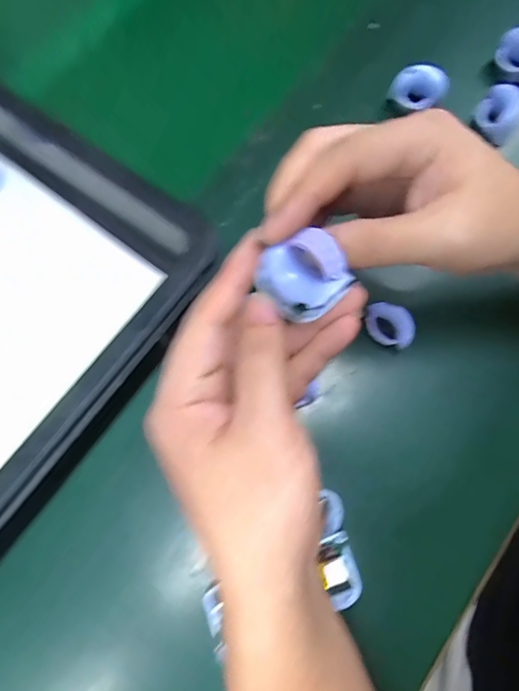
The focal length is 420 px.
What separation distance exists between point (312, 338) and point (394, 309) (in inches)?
4.39

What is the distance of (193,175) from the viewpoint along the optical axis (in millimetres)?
1273

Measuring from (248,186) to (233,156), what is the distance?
3.0 centimetres

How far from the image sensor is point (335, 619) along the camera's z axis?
0.21 metres

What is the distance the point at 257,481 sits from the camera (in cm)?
16.6

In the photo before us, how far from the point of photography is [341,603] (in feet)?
0.86

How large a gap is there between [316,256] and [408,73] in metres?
0.26

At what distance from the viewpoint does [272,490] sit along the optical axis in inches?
6.48

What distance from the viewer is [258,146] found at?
35.6cm

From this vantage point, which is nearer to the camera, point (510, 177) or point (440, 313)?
point (510, 177)

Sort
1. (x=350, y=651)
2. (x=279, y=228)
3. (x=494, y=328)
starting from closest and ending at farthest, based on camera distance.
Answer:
(x=279, y=228)
(x=350, y=651)
(x=494, y=328)

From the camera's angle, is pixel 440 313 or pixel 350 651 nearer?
pixel 350 651

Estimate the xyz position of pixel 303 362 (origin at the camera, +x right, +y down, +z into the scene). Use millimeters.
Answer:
(22, 9, 211)

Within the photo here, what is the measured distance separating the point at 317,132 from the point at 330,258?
7.3 centimetres

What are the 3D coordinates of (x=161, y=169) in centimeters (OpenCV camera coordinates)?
(-28.6, -51.4, 123.3)

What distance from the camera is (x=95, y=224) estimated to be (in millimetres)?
333

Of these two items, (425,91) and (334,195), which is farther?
(425,91)

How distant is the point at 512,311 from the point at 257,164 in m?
0.24

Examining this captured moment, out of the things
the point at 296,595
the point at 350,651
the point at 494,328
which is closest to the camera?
the point at 296,595

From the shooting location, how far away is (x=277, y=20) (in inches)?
39.95

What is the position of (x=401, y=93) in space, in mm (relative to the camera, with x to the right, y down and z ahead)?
(117, -209, 349)

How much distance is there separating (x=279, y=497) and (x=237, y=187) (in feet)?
0.90

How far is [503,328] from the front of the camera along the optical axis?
0.34 meters
